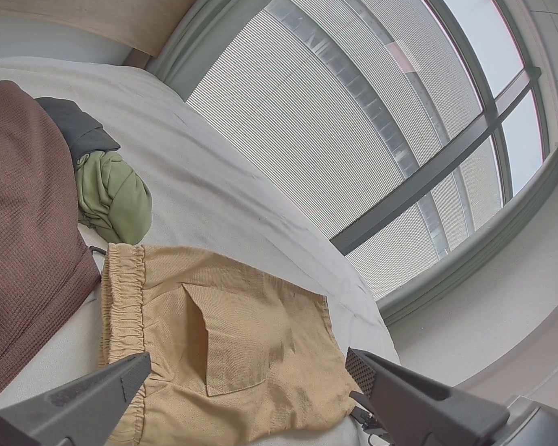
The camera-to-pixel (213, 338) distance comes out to 15 cm.
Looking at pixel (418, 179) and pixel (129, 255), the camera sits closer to pixel (129, 255).
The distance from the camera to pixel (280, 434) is 18 cm.
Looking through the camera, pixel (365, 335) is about 69 cm away.
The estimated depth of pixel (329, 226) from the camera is 152 cm.
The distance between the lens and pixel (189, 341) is 16 cm.
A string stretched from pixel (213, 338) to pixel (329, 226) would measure 143 cm.
